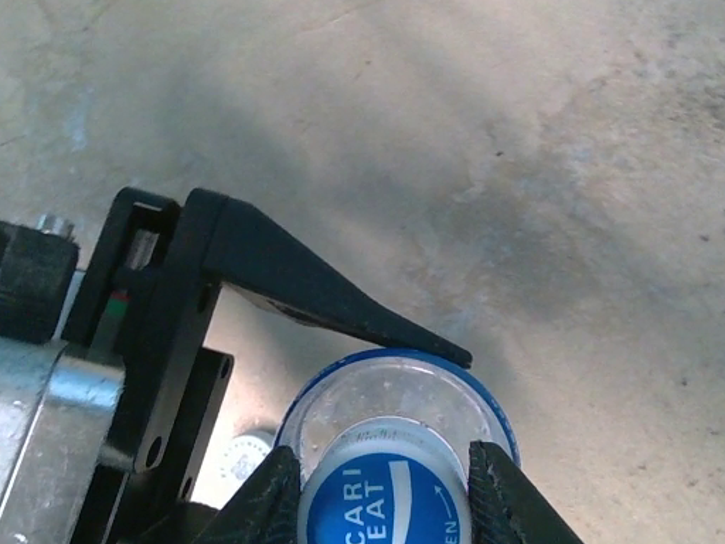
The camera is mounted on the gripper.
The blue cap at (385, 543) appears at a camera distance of 0.086 m.
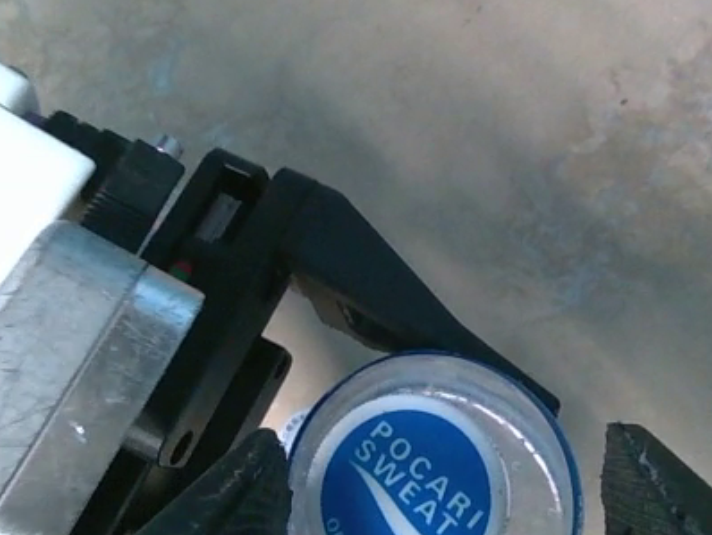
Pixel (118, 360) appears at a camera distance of 0.095 m.
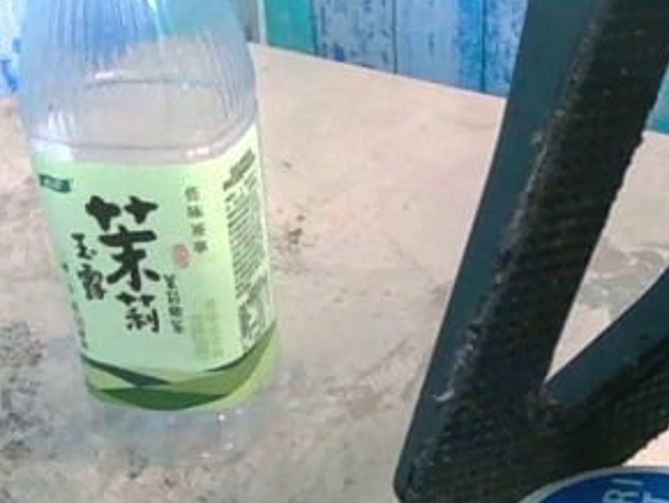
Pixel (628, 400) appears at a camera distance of 0.086 m.
